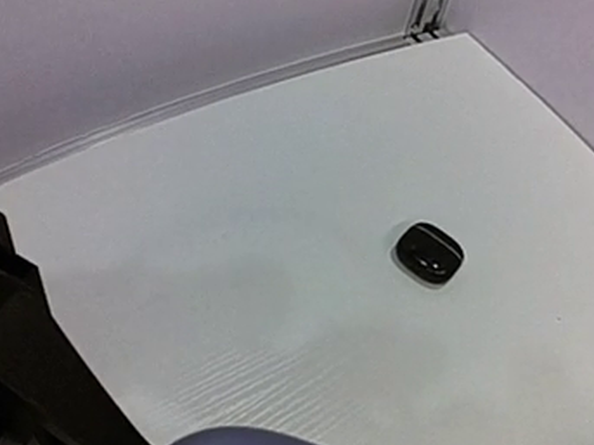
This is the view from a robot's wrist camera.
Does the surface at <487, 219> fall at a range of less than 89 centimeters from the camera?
Yep.
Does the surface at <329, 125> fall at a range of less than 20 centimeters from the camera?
Nope.
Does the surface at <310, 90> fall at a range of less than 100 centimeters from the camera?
Yep.
